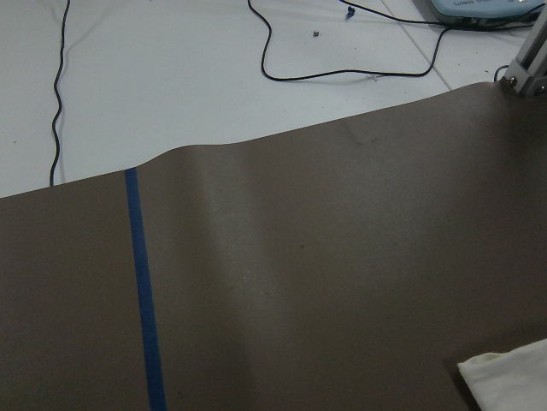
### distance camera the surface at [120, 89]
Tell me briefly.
The surface at [120, 89] sits 552 millimetres from the camera.

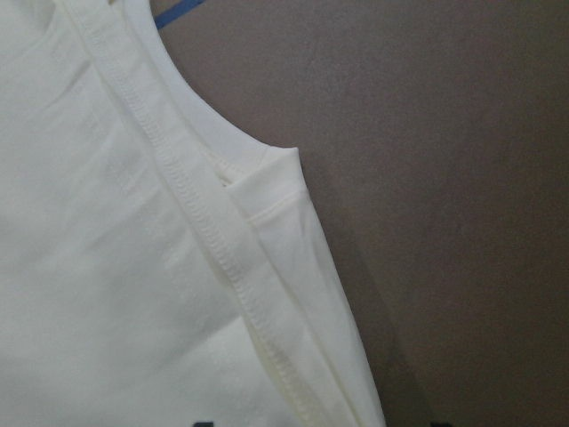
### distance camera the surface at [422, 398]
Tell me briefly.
The surface at [422, 398] sits 157 millimetres from the camera.

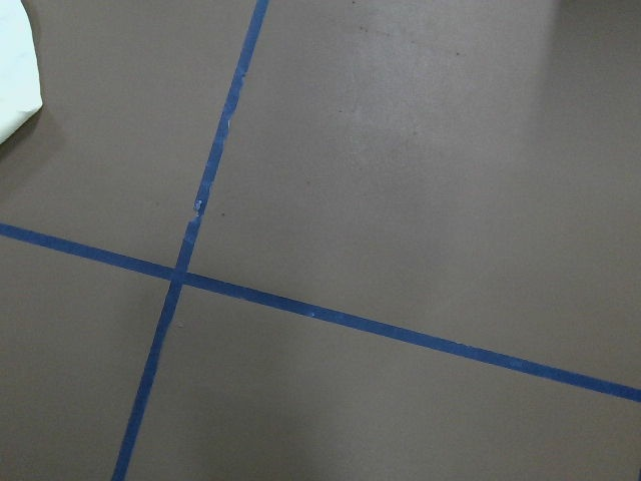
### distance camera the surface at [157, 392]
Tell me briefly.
The surface at [157, 392] sits 364 millimetres from the camera.

